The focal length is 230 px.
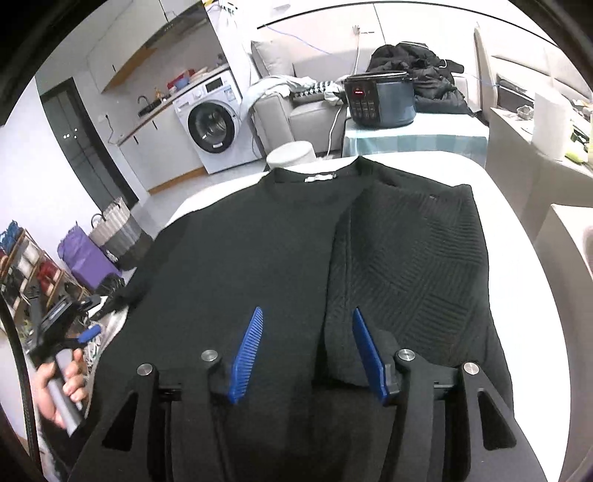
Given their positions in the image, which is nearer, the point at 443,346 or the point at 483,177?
the point at 443,346

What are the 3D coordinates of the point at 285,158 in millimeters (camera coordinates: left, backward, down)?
(113, -1289, -569)

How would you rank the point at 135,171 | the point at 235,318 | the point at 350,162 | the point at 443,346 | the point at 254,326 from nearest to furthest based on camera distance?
1. the point at 254,326
2. the point at 443,346
3. the point at 235,318
4. the point at 350,162
5. the point at 135,171

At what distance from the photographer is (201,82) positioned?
4.804 ft

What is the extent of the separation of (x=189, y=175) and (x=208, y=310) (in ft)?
9.24

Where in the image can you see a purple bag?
(83,255)

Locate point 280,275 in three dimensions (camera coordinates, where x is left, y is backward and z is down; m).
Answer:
(0.028, -0.265, 0.026)

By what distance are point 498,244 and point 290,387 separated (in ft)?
0.91

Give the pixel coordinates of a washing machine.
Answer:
(213, 125)

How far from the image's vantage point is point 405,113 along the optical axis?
0.69 meters

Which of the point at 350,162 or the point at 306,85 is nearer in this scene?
the point at 350,162

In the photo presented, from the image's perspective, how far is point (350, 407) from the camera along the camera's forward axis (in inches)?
5.85

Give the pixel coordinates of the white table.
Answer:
(526,267)

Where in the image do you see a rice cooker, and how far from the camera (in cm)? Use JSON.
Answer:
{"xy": [377, 99], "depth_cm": 65.3}

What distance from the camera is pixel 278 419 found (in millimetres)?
154

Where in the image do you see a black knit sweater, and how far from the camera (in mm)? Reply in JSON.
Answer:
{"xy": [241, 259], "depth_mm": 298}

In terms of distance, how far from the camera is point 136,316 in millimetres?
281

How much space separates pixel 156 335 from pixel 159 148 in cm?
283.9

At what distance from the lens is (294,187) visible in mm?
390

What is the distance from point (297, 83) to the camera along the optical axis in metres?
1.36

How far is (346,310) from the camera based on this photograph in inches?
8.18

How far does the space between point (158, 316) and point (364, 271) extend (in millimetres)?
282
